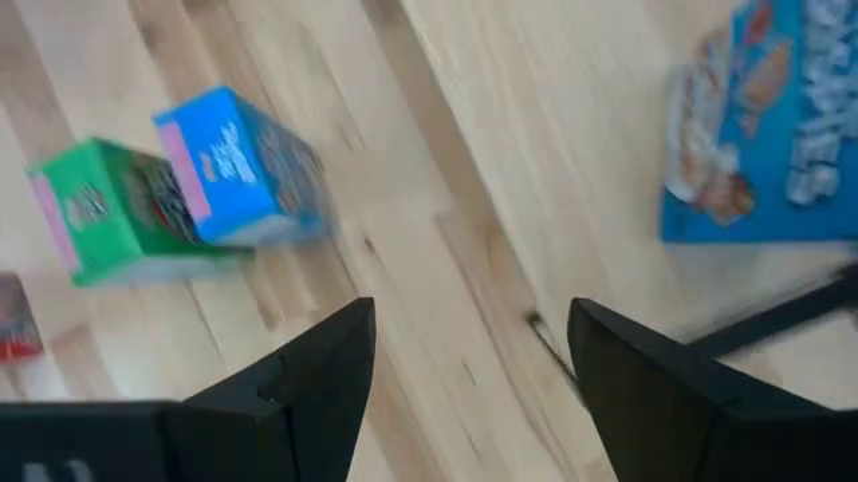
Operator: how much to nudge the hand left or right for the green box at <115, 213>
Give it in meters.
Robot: That's 0.176m left.
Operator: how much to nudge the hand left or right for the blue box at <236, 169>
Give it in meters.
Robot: That's 0.111m left.
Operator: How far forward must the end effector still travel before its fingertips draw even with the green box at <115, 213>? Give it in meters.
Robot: That'd be 0.117m.
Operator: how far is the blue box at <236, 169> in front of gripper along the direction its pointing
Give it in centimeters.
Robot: 12.1cm from the fingertips.
